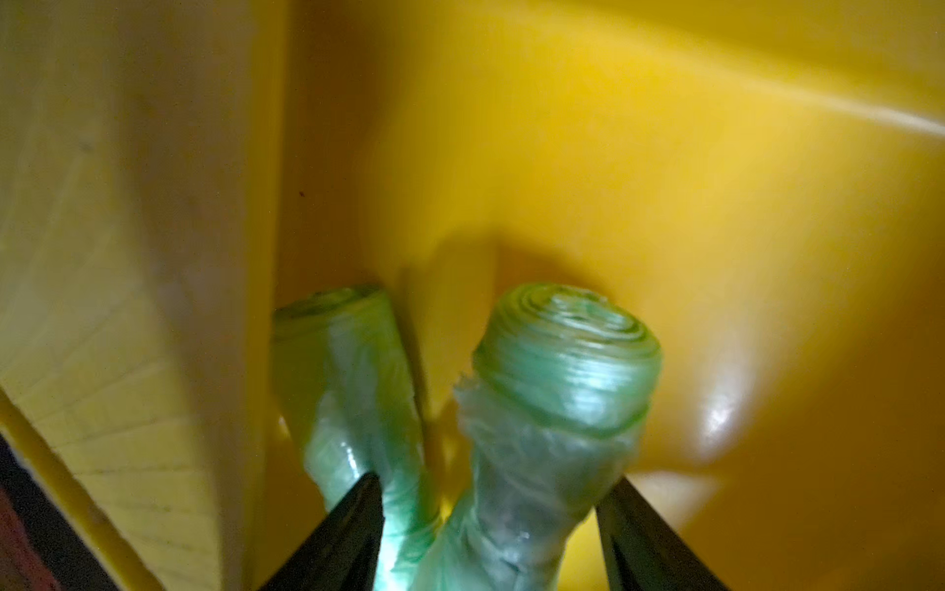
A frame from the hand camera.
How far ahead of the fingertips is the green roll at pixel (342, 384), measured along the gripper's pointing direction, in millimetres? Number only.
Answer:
11
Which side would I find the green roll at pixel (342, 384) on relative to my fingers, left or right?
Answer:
left
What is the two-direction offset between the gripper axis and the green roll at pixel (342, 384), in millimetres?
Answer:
left 40, up 26
